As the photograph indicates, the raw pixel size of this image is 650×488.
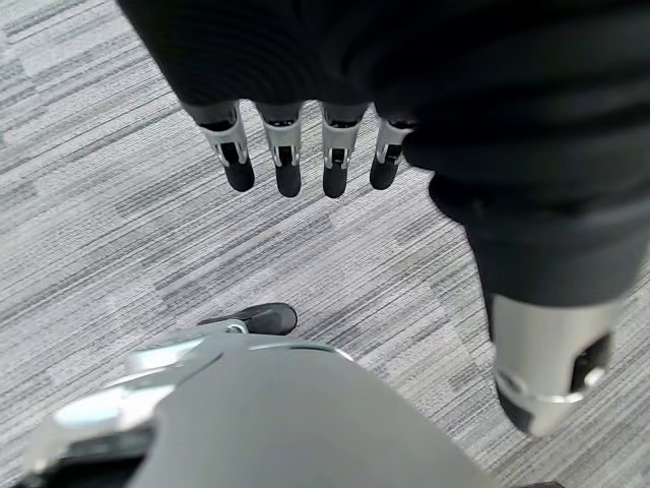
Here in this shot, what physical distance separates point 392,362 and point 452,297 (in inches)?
6.49

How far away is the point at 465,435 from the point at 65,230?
0.802m

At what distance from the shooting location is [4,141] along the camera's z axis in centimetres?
54.4

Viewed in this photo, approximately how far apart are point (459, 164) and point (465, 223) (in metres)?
0.020

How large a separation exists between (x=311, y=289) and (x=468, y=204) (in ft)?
1.613

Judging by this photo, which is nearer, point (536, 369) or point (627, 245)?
point (627, 245)

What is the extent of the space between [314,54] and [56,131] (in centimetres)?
69.9

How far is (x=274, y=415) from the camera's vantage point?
147mm

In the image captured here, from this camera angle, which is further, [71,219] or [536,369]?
[71,219]

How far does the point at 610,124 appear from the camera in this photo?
2.59 inches

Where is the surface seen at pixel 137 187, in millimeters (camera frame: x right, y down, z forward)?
(-340, -131, 558)

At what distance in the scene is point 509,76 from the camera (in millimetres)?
65

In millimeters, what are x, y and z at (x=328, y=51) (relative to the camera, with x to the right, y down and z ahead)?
(-1, -46, 70)

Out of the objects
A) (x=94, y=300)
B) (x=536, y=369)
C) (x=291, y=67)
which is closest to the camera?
(x=291, y=67)

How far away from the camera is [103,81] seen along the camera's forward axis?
0.558 m

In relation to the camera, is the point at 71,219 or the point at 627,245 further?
the point at 71,219

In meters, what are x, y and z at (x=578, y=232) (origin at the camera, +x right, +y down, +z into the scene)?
(0.061, -0.007, 0.080)

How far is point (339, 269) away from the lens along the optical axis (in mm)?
581

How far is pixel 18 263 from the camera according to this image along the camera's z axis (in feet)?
1.754

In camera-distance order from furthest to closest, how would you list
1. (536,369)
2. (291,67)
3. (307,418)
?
(307,418) > (536,369) > (291,67)

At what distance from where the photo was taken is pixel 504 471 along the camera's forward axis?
23.82 inches

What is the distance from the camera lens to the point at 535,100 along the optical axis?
6.7cm

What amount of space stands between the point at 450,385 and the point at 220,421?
55.3 centimetres
